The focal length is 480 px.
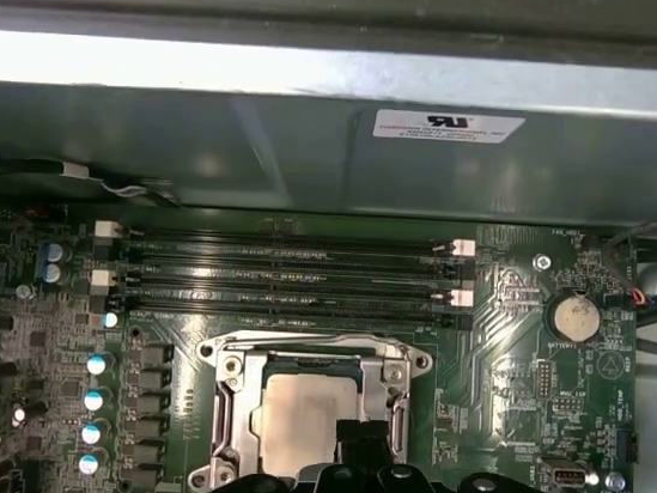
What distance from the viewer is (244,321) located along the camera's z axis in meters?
0.207

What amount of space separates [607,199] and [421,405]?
11.0 cm

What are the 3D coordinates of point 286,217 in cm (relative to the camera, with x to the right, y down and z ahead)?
(-1.8, -1.3, 21.1)

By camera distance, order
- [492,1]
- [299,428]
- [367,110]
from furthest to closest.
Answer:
1. [299,428]
2. [367,110]
3. [492,1]

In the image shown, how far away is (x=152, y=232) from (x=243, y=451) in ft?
0.334

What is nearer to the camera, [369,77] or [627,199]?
[369,77]

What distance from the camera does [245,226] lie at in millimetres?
210

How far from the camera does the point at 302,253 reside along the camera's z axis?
0.209 metres

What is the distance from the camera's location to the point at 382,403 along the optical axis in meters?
0.197

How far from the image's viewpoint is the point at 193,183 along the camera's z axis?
188 millimetres

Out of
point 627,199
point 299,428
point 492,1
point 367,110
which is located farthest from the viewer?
point 299,428

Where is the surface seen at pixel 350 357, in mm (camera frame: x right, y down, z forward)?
(9, 47, 201)

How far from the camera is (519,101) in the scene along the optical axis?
6.3 centimetres

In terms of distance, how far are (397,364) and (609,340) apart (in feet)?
0.316

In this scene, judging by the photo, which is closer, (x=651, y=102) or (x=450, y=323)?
(x=651, y=102)

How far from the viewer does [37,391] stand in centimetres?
20.4

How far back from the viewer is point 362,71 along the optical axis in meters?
0.063

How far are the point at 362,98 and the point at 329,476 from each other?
8.3cm

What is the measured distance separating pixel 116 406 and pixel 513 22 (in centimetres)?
20.8

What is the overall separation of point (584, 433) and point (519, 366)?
41 millimetres

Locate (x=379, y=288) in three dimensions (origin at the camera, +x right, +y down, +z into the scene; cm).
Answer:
(2.2, 1.9, 20.7)

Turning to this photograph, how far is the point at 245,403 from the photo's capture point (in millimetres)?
198

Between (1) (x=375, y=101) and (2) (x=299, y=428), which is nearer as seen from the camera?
(1) (x=375, y=101)
